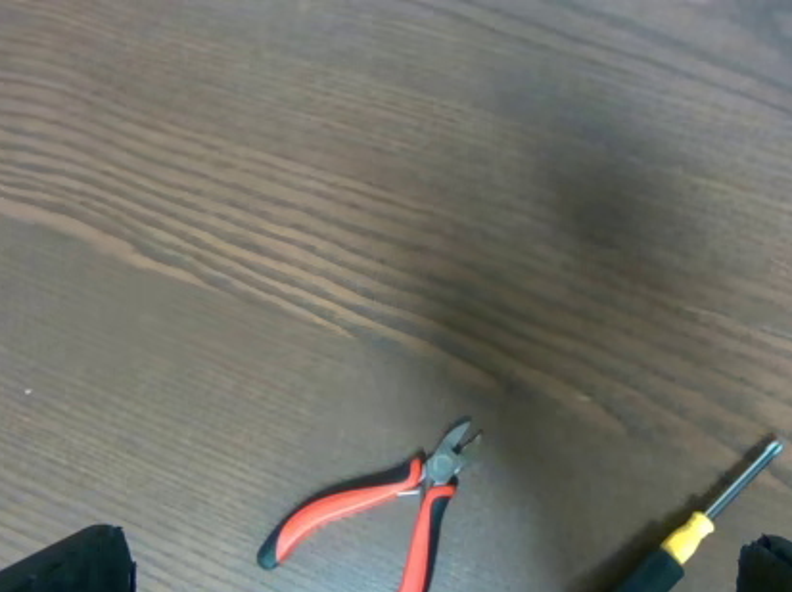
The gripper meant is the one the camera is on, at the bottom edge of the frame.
teleop check: sideways distance from claw to the pliers? Roughly is fine.
Something like 6mm left.
Would moving the gripper 70mm in its pointing direction leave it still before the pliers?
yes
